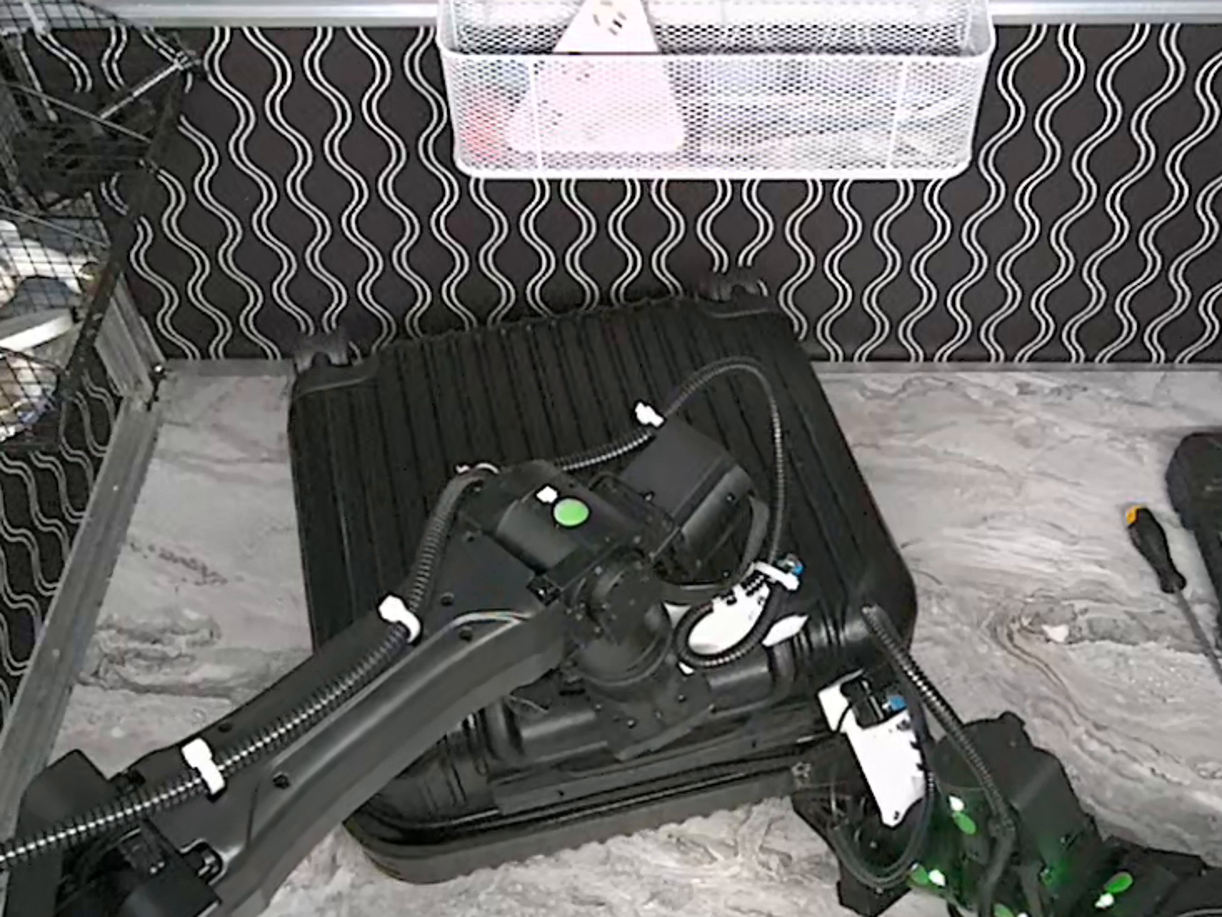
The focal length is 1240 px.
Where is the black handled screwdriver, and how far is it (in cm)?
(1151, 536), 107.7 cm
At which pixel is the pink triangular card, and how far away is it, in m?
(605, 90), 0.885 m
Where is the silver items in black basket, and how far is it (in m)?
(10, 305), 0.873 m
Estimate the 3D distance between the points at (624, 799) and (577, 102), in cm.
48.9
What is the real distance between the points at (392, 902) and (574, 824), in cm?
16.3
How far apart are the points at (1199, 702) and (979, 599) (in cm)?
18.9
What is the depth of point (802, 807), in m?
0.84
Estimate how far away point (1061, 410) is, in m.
1.20
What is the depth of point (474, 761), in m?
0.77
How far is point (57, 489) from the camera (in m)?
1.13
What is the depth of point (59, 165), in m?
0.94
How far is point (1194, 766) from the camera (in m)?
0.96
